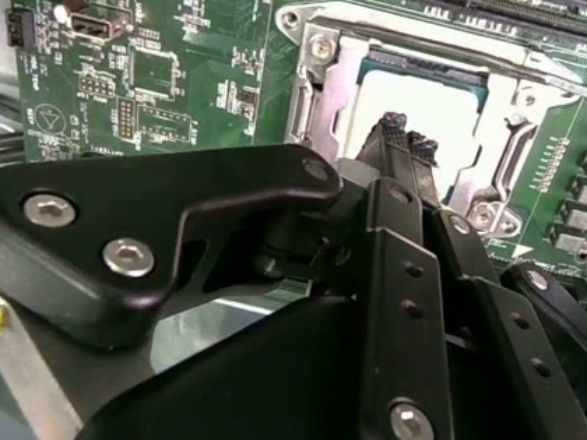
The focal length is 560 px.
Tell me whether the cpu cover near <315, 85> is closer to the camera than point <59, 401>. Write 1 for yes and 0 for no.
0
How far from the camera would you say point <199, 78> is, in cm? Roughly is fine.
That's 20 cm.
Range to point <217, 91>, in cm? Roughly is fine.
20 cm or so.
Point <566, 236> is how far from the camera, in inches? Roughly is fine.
About 8 in from the camera.
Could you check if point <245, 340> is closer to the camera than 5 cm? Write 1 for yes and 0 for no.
0
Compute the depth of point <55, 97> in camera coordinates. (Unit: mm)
That's 213 mm.
